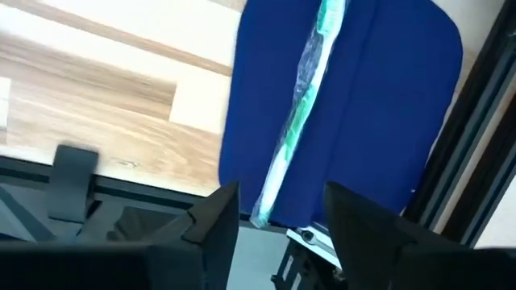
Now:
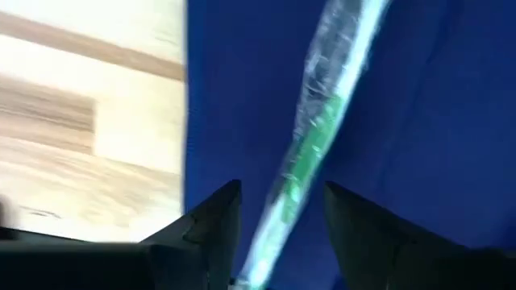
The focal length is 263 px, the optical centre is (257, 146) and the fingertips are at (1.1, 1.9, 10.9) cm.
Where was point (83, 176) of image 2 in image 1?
[159, 135]
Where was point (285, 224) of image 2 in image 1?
[285, 161]
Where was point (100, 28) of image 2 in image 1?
[188, 45]
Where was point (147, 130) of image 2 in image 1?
[205, 105]
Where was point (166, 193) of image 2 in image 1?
[211, 148]
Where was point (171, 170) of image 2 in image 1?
[216, 131]
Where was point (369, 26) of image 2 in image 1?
[328, 51]
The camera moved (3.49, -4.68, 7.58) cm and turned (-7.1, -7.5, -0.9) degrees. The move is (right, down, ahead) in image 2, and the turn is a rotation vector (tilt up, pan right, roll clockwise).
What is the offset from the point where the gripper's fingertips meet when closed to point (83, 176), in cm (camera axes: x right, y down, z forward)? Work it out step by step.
Match in image 1: (159, 135)
Lens distortion: small
With the camera's turn undone = (159, 135) rotated by (7.1, 7.5, 0.9) degrees = (196, 102)
Parallax in x = 196 − 83 = 113 px
Pixels from centre = 196 − 257 = -61 px
Depth = (focal length × move right − pixels from centre × move ahead) / parallax = (263 × 3.49 − (-61) × 7.58) / 113 = (917.87 − (-462.38)) / 113 = 1380.25 / 113 = 12.2 cm
Right of the camera = (x − centre x) × depth / focal length = (83 − 257) × 12.2 / 263 = -8.1 cm
Down from the camera = (y − centre y) × depth / focal length = (176 − 146) × 12.2 / 263 = 1.4 cm
Offset = (right, down, depth) − fingertips = (-8.1, 1.4, 12.2) − (1.1, 1.9, 10.9) = (-9.2, -0.5, 1.3) cm
Between the fingers? no
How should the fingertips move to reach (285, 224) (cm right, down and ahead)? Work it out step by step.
Match in image 1: (285, 161)
Lens distortion: small
With the camera's turn undone = (285, 161) rotated by (7.1, 7.5, 0.9) degrees = (321, 129)
Parallax in y = 129 − 224 = -95 px
Pixels from centre = 129 − 146 = -17 px
Depth = (focal length × move down − pixels from centre × move ahead) / parallax = (263 × (-4.68) − (-17) × 7.58) / (-95) = (-1230.84 − (-128.86)) / (-95) = -1101.98 / (-95) = 11.6 cm
Right of the camera = (x − centre x) × depth / focal length = (285 − 257) × 11.6 / 263 = 1.2 cm
Down from the camera = (y − centre y) × depth / focal length = (224 − 146) × 11.6 / 263 = 3.4 cm
Offset = (right, down, depth) − fingertips = (1.2, 3.4, 11.6) − (1.1, 1.9, 10.9) = (0.1, 1.5, 0.7) cm
Between the fingers? maybe
